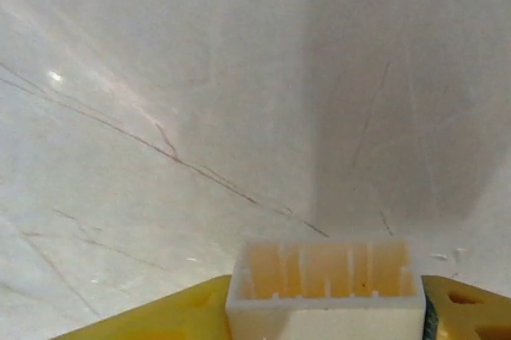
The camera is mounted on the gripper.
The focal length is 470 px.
viewer distance to the cream brick near 326,315: 3.0 inches
